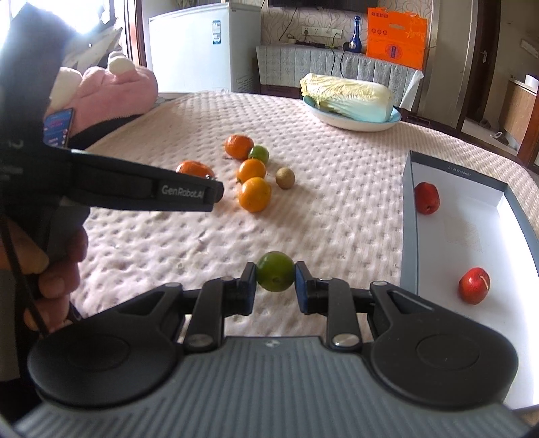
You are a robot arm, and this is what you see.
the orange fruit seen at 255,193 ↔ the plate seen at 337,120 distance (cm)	24.6
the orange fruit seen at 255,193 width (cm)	3.1
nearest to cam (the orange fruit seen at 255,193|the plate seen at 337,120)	orange fruit
